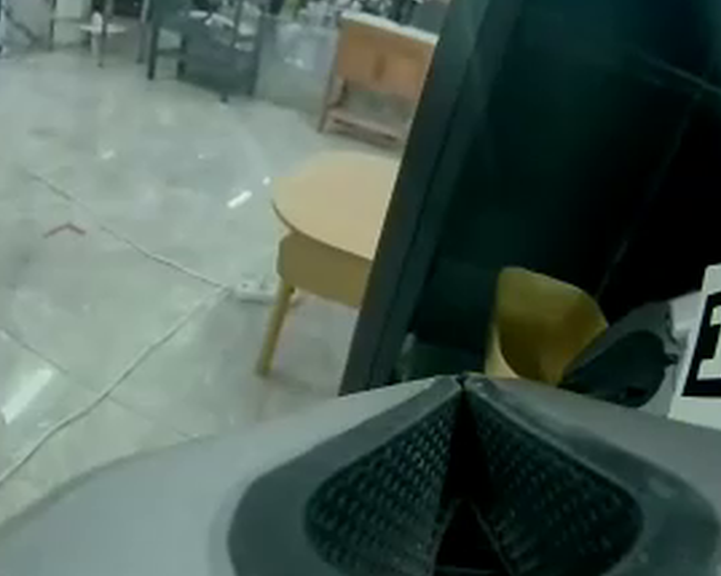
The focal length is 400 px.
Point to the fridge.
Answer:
[703,54]

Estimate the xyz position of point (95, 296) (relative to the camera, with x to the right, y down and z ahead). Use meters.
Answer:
(-0.717, 0.052, 1.068)

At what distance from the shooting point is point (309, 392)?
1.03m

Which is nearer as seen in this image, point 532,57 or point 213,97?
point 532,57

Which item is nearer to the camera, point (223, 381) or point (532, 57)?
point (532, 57)

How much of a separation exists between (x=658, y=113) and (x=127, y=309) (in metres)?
1.23

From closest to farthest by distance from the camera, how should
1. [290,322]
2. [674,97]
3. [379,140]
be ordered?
[674,97] → [290,322] → [379,140]

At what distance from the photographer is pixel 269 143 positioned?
2.02 metres

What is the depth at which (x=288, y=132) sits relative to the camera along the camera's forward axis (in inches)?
85.27

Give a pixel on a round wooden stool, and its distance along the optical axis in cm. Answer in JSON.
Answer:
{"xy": [333, 212], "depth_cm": 81.5}

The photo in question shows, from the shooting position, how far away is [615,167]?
43.7cm

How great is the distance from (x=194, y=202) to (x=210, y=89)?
1399mm

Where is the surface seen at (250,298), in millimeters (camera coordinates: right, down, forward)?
(-309, 35, 1179)

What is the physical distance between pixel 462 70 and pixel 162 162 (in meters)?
1.77

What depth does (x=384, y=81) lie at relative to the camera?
204.0cm

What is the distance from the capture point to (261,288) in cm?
119.4

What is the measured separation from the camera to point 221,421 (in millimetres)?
918

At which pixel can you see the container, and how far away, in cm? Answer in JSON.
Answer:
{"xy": [545, 314], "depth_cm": 42.6}

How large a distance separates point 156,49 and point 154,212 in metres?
1.67

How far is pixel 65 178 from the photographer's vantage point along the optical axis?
55.08 inches
